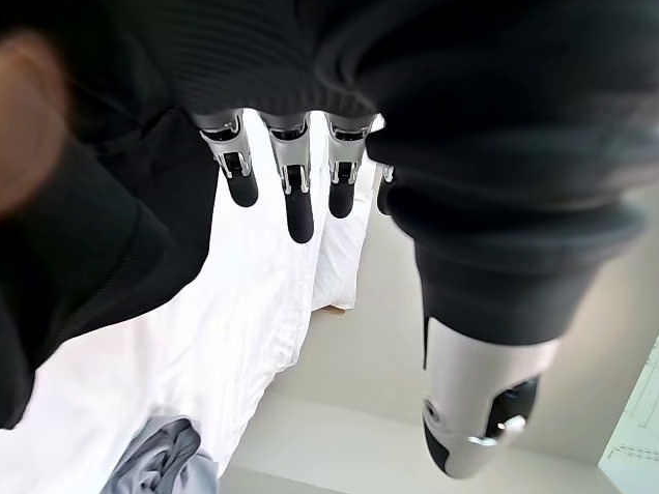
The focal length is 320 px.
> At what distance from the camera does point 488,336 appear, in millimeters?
66 mm
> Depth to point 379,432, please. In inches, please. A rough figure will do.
46 in
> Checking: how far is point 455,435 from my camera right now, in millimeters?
81 mm
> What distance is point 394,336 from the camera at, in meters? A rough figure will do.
1.25 m
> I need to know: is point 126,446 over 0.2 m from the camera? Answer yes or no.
yes
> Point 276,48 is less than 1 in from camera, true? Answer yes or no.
no
